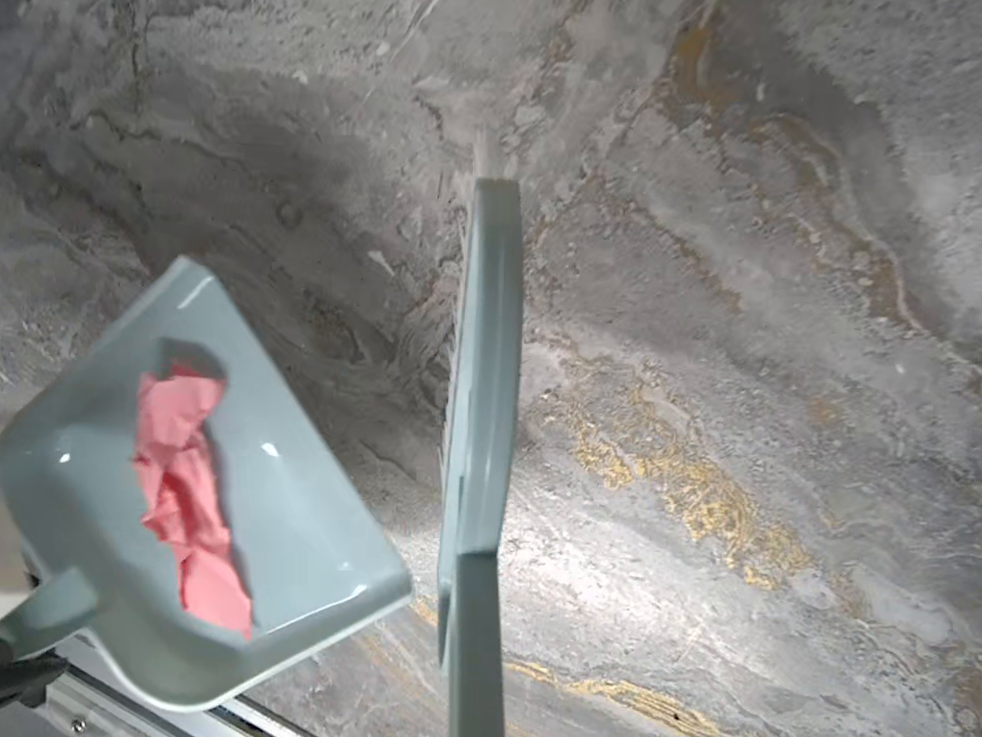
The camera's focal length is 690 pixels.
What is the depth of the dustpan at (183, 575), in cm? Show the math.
Real span ≈ 12.6 cm
Endpoints: (57, 379), (252, 682)
Span in pixels = √((252 - 57)² + (682 - 379)²) = 360 px
Distance = focal length · real span / span in pixels = 690 · 12.6 / 360 = 24.1 cm
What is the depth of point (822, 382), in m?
0.250
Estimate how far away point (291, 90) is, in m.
0.303
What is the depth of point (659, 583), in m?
0.289
